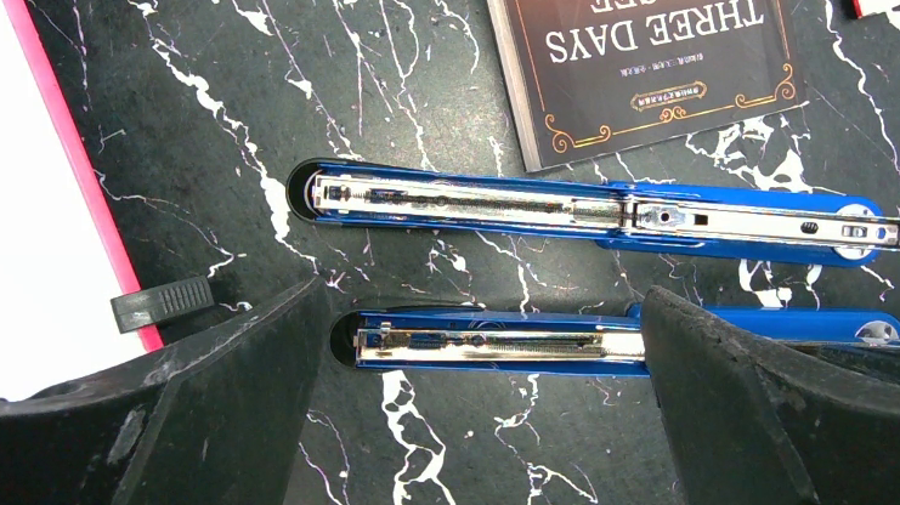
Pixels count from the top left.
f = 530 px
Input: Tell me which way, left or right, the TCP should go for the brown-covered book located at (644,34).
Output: right
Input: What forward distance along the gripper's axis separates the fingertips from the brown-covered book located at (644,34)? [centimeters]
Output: 14.0
